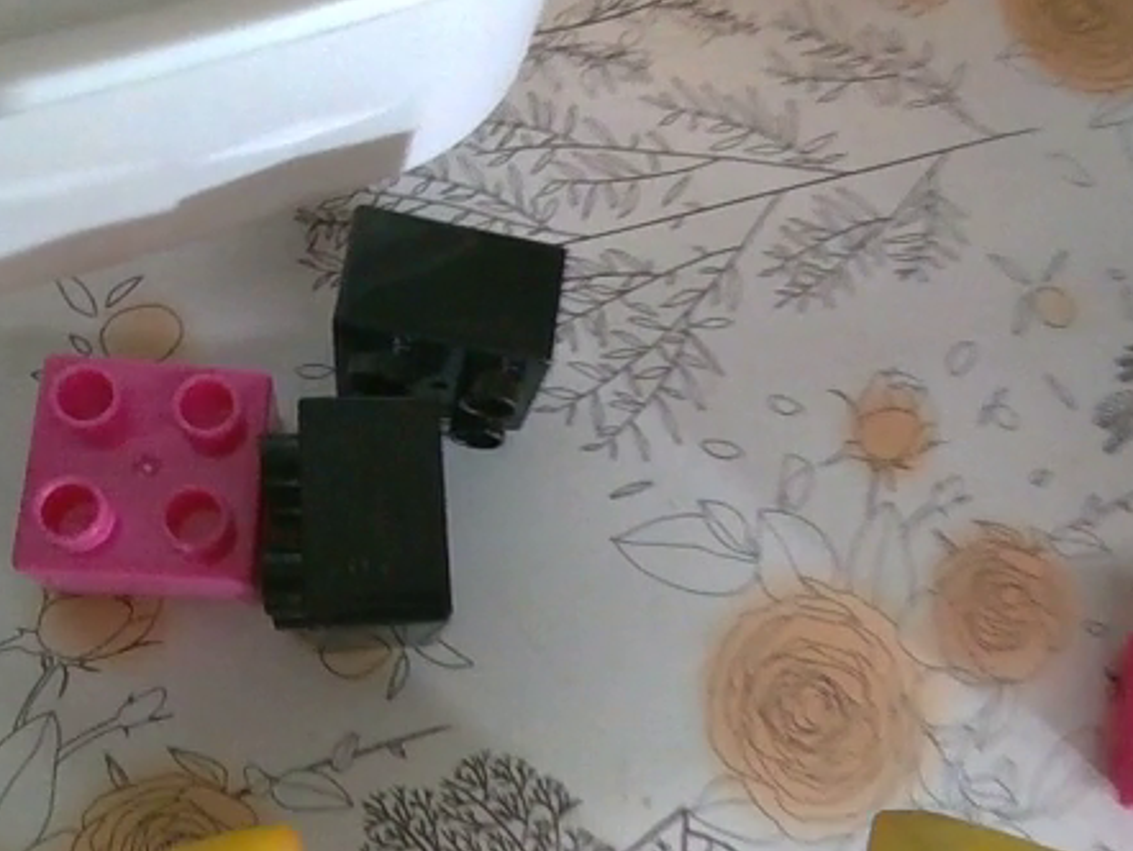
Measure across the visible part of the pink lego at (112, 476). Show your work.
True size ≈ 3.1 cm
Endpoints: (27, 470), (260, 489)
Size in the image = √((260 - 27)² + (489 - 470)²) = 234 px
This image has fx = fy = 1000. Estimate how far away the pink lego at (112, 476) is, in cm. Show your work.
Distance from the camera = focal length × true size / size in the image = 1000 × 3.1 / 234 = 13.2 cm
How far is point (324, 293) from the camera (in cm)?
17.2
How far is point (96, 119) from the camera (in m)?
0.116
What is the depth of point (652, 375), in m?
0.180
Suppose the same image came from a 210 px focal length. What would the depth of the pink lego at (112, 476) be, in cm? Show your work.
Distance from the camera = focal length × true size / size in the image = 210 × 3.1 / 234 = 2.8 cm
